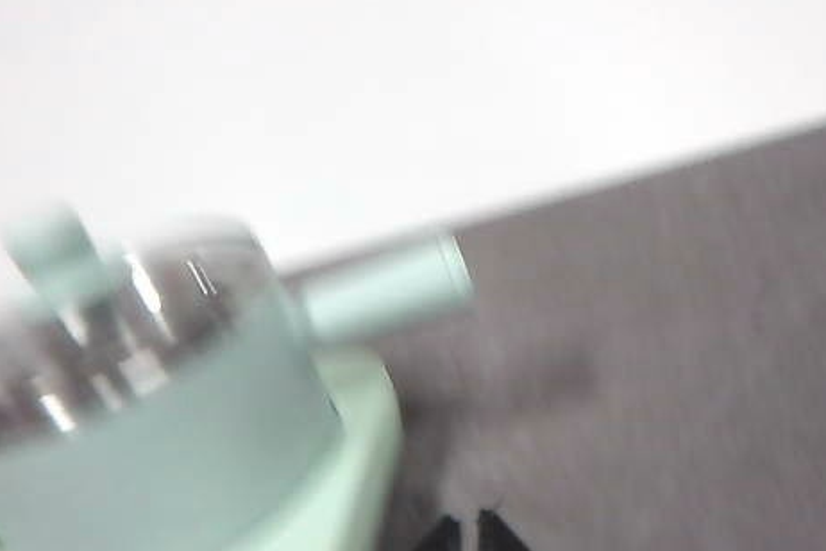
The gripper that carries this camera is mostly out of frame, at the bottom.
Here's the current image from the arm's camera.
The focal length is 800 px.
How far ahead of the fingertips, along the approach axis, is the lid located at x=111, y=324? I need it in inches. 8.5 inches.
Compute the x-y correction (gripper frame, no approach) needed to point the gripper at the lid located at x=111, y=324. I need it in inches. Left 5.8 inches, down 1.6 inches.
